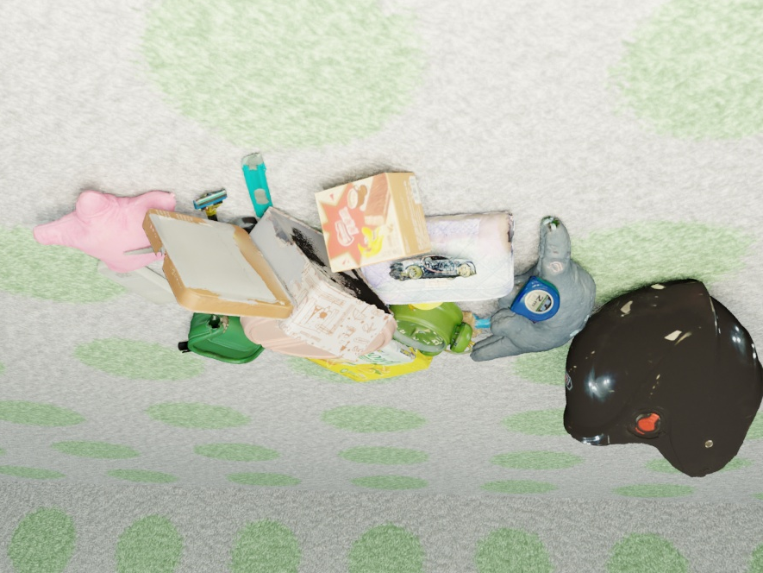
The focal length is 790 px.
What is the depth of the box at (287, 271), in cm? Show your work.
Opposite edges: (147, 214), (392, 338)
Actual span ≈ 31.4 cm
Span in the image = √((392 − 147)² + (338 − 214)²) = 275 px
Distance = focal length × actual span / span in the image = 790 × 31.4 / 275 = 90.2 cm
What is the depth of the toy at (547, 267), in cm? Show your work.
Opposite edges: (556, 217), (479, 361)
Actual span ≈ 22.8 cm
Span in the image = √((556 − 479)² + (361 − 217)²) = 163 px
Distance = focal length × actual span / span in the image = 790 × 22.8 / 163 = 110.5 cm
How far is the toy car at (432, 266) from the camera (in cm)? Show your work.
Opposite edges: (389, 269), (475, 265)
Actual span ≈ 10.0 cm
Span in the image = √((475 − 389)² + (269 − 265)²) = 86 px
Distance = focal length × actual span / span in the image = 790 × 10.0 / 86 = 91.9 cm
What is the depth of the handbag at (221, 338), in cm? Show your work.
Opposite edges: (188, 330), (263, 349)
Actual span ≈ 12.9 cm
Span in the image = √((263 − 188)² + (349 − 330)²) = 77 px
Distance = focal length × actual span / span in the image = 790 × 12.9 / 77 = 132.4 cm
